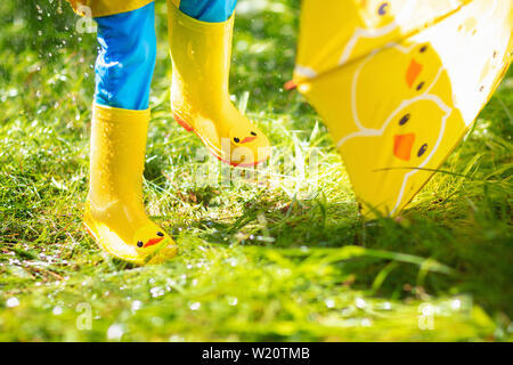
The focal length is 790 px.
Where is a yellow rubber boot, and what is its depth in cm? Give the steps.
Location: (122, 188)
Edge pixels: (110, 107), (133, 262)
Apparent size = sqrt((133 - 110)^2 + (262 - 107)^2) = 157 px
Real size: about 21.0 cm
Distance from the camera = focal length * real size / apparent size = 790 * 21.0 / 157 = 105.7 cm
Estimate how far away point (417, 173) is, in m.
1.003
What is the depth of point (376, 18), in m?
0.882
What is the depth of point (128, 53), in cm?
101.1
